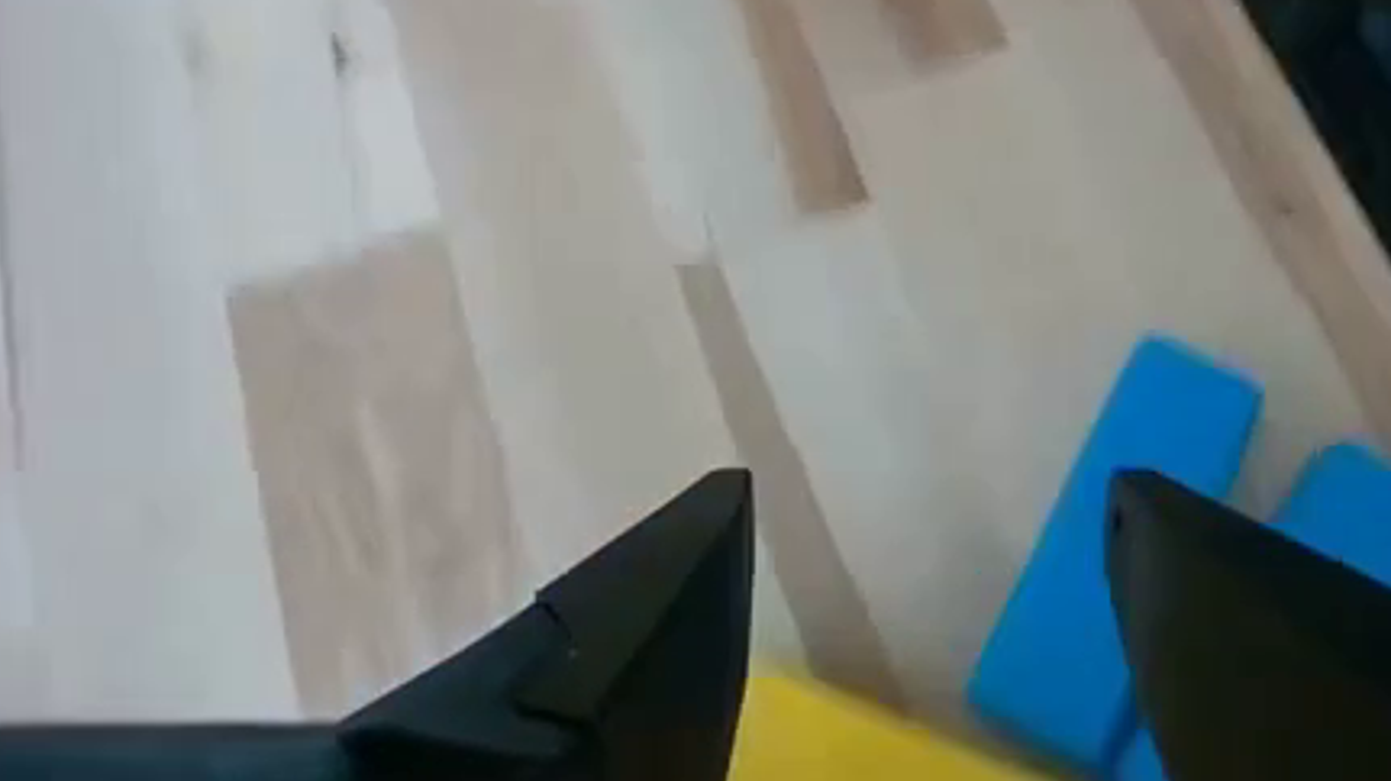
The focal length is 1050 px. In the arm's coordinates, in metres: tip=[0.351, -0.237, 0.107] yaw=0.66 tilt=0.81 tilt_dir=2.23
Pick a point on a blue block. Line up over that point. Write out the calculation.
Blue block: at (1053, 689)
Going straight down, the gripper lands at: (895, 663)
Offset right in the picture ≈ 0.026 m
Offset up in the picture ≈ -0.007 m
Picture right, in the arm's axes = (cos(yaw), sin(yaw)) = (cos(0.66), sin(0.66)) = (0.790, 0.613)
Picture up, in the arm's axes = (-sin(yaw), cos(yaw)) = (-0.613, 0.790)
Move = offset right · picture right + offset up · picture up = 0.026 · (0.790, 0.613) + (-0.007) · (-0.613, 0.790) = (0.025, 0.010) m
Goal = tip + move = (0.351, -0.237) + (0.025, 0.010) = (0.376, -0.227) m
Length of the move = √(0.025² + 0.010²) = 0.027 m
Lined up before moving (within 0.02 m)? 0.027 ≥ 0.02, so no
